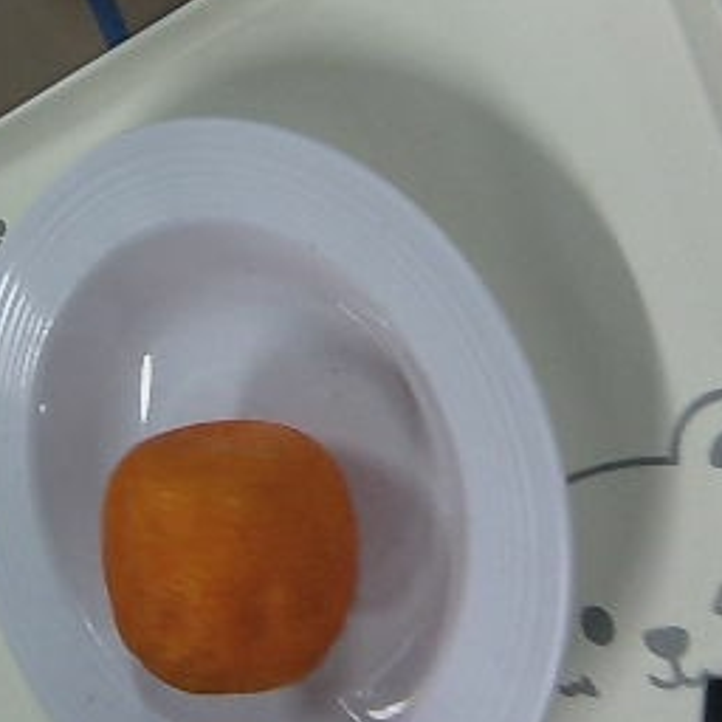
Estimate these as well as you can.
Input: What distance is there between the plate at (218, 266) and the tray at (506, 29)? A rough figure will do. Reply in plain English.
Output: Close to 12 centimetres.
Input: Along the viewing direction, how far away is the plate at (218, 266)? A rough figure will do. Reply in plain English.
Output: The plate at (218, 266) sits about 41 centimetres away.
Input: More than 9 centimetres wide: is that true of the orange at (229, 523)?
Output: No
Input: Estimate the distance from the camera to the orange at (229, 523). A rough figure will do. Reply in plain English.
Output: It's about 34 centimetres away.
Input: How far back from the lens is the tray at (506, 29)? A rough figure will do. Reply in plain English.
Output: About 35 centimetres.
